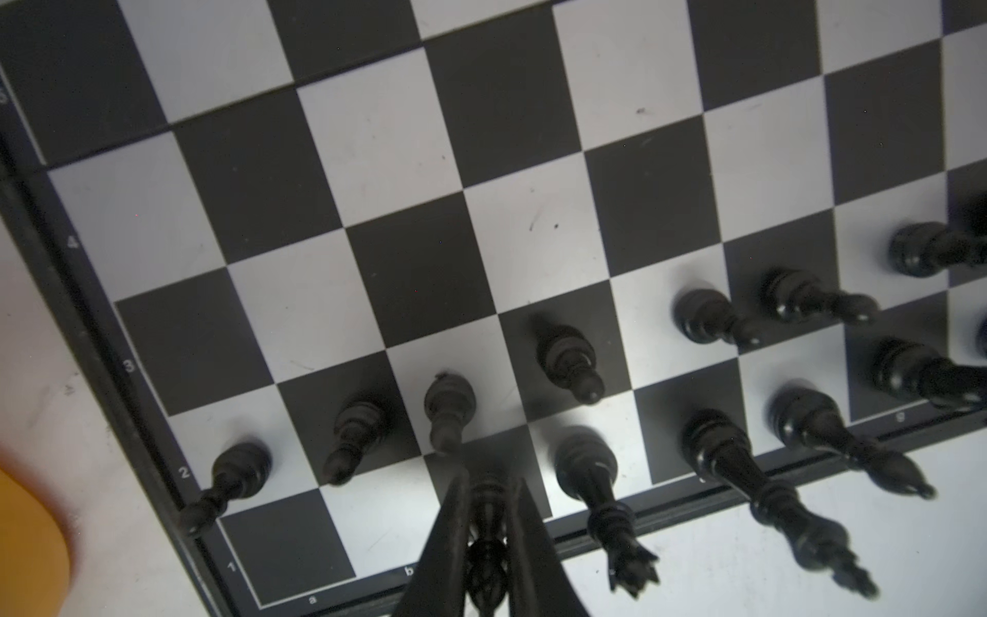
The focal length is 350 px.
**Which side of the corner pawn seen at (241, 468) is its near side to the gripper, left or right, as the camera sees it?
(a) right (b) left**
(a)

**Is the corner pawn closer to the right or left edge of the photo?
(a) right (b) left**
(b)

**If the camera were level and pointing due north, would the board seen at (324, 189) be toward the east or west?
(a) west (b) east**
(a)

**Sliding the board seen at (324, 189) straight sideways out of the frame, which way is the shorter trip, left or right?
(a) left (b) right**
(a)

